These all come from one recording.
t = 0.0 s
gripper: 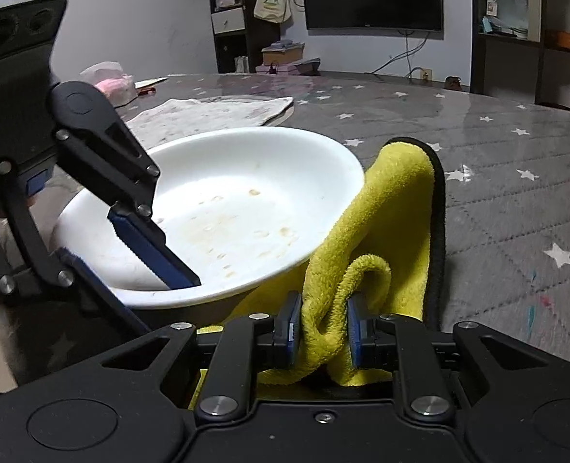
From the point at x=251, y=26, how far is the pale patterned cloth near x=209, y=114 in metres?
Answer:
Just about 2.30 m.
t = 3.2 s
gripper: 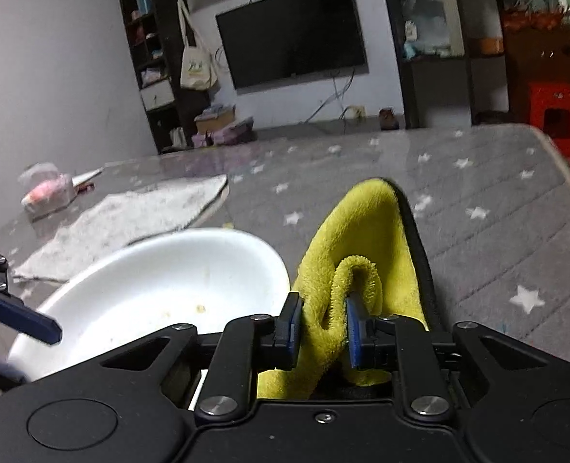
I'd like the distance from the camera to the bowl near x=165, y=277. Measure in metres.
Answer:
Close to 0.31 m.
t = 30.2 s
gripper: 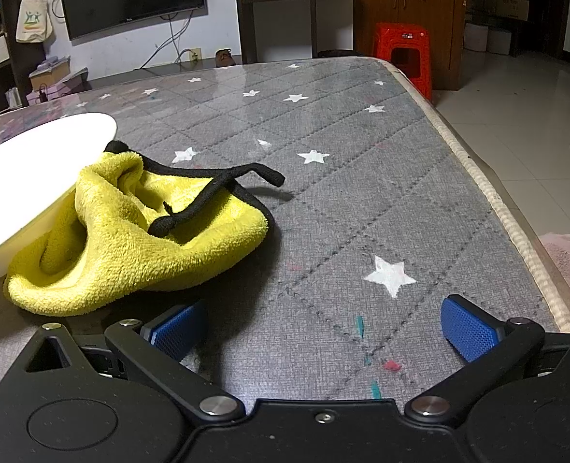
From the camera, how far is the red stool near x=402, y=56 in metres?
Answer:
Maybe 1.79 m.
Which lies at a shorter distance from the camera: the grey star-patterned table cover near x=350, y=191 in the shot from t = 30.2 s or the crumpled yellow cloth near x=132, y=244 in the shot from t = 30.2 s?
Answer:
The crumpled yellow cloth is closer to the camera.
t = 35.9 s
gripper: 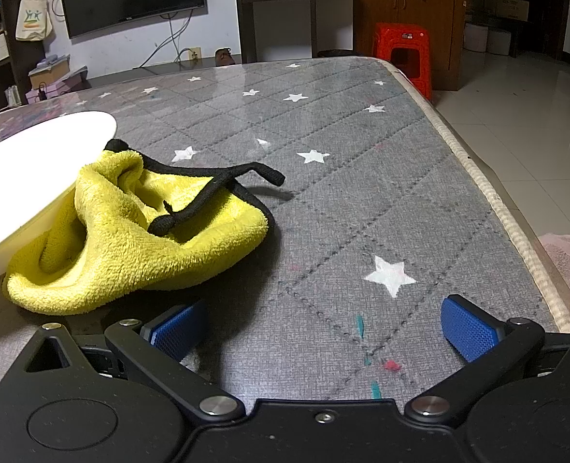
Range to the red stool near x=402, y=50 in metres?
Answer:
Somewhere near 1.76 m.
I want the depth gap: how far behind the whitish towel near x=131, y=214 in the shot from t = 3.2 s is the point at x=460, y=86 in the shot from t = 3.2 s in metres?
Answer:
Around 1.30 m deeper.
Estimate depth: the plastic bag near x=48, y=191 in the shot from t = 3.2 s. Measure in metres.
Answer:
0.68 m or so.
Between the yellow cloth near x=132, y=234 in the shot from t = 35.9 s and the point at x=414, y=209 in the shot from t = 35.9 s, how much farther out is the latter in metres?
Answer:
Around 0.08 m deeper.
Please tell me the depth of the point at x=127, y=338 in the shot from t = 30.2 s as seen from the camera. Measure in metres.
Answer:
Roughly 0.08 m.
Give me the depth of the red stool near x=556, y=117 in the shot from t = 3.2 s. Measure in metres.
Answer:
Looks like 1.51 m.
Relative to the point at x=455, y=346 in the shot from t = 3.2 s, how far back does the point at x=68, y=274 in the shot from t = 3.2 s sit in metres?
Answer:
Just about 0.31 m.
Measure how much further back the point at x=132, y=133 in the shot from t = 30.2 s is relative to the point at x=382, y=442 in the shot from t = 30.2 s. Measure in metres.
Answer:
I'd say 0.29 m.
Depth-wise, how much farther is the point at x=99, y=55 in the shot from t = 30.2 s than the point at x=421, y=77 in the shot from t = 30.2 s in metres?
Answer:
It's 0.28 m deeper.
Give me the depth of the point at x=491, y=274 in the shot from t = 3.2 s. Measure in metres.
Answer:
Roughly 0.22 m from the viewpoint.
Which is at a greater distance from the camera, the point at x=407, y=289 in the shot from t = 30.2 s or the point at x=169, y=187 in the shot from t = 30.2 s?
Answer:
The farther one is the point at x=169, y=187 in the shot from t = 30.2 s.
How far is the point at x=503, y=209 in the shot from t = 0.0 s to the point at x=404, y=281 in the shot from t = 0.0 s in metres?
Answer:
About 0.15 m apart.
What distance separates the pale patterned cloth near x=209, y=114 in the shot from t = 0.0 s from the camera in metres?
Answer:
It's 0.57 m away.
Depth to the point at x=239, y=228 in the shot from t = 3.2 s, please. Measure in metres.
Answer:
Around 0.39 m.
